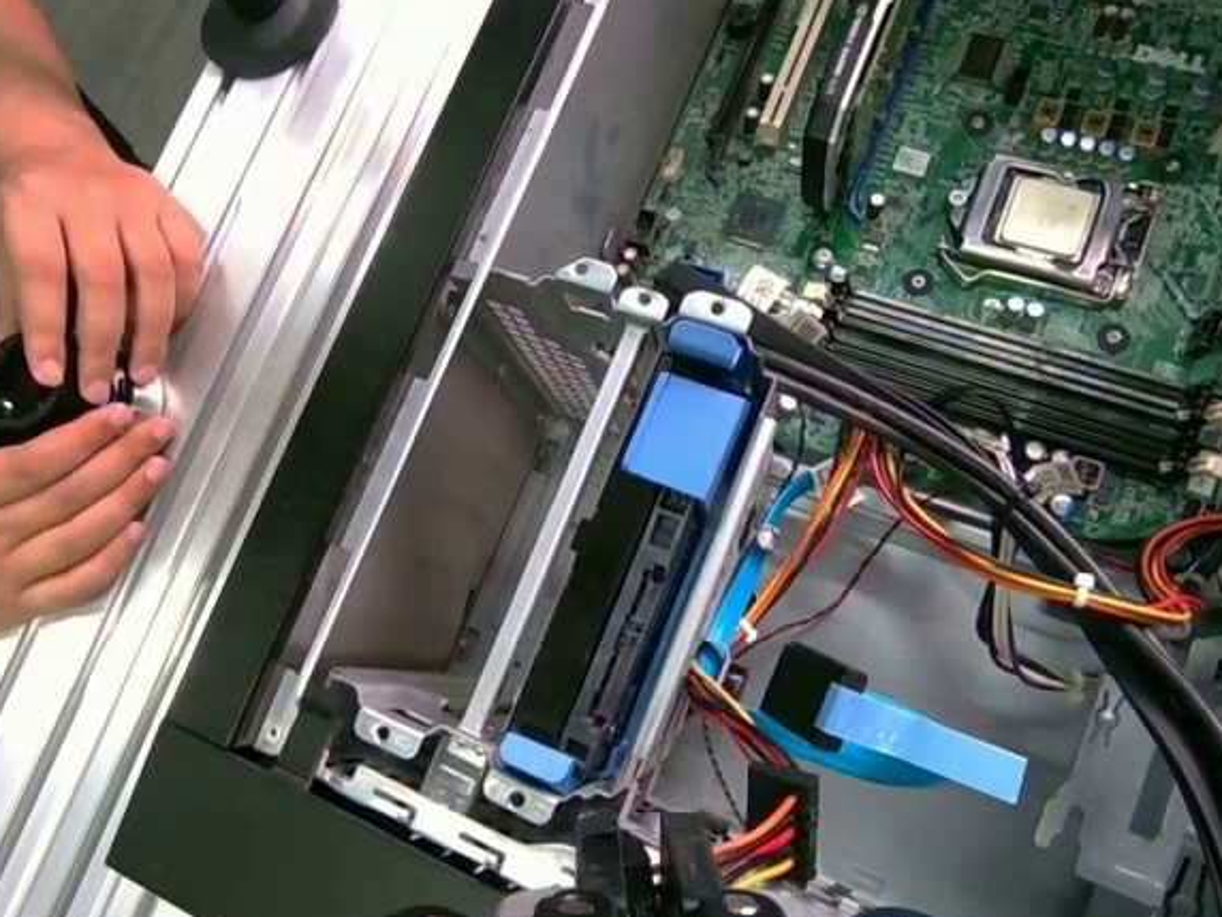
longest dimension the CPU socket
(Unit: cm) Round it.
7 cm.
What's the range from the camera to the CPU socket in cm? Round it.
33 cm.
